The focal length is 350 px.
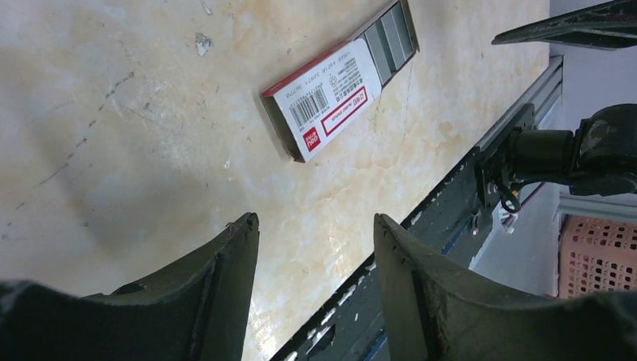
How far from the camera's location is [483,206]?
0.397 metres

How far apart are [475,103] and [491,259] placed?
0.680 feet

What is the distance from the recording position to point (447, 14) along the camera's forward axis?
29.8 centimetres

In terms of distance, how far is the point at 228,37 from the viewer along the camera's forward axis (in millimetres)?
154

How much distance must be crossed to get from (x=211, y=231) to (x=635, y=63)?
72.5 centimetres

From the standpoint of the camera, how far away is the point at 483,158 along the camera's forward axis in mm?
382

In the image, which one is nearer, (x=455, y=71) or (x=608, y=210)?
(x=455, y=71)

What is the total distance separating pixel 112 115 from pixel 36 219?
0.042 m

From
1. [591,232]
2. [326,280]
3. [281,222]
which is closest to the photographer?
[281,222]

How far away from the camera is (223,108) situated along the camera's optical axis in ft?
0.513

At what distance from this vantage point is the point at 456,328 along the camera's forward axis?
6.3 cm

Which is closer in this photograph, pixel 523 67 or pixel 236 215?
pixel 236 215

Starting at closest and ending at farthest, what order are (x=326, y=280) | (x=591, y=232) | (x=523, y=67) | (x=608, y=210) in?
(x=326, y=280) → (x=523, y=67) → (x=608, y=210) → (x=591, y=232)

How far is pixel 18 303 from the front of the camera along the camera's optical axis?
33 millimetres

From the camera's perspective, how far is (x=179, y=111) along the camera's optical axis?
142mm

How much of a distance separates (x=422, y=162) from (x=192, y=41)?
212mm

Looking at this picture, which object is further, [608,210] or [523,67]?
[608,210]

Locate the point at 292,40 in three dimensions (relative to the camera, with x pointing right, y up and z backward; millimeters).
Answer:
(-14, 72, -180)

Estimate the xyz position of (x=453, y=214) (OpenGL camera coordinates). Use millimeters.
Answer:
(135, -34, -352)

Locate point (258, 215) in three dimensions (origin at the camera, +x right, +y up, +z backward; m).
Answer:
(-0.030, -0.017, -0.178)

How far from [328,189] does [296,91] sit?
6.7 cm

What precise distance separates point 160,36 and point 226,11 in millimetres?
33

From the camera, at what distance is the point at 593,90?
0.617 m
